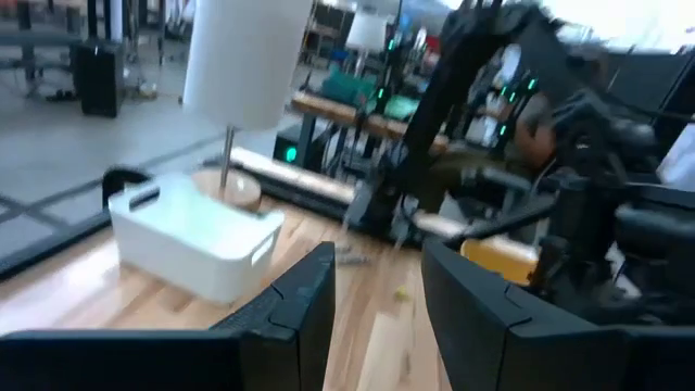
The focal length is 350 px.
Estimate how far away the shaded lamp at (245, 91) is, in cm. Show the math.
Physical size: about 15.2 cm
Edge pixels: (184, 83), (286, 97)
Size in pixels = sqrt((286 - 184)^2 + (97 - 83)^2) = 103 px
Distance = focal length * physical size / size in pixels = 350 * 15.2 / 103 = 51.7 cm
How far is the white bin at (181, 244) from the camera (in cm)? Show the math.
Physical size: about 21.4 cm
Edge pixels: (109, 203), (269, 265)
Size in pixels = sqrt((269 - 109)^2 + (265 - 203)^2) = 172 px
Distance = focal length * physical size / size in pixels = 350 * 21.4 / 172 = 43.5 cm
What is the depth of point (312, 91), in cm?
189.7
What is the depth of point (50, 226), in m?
1.737
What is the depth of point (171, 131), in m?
3.208
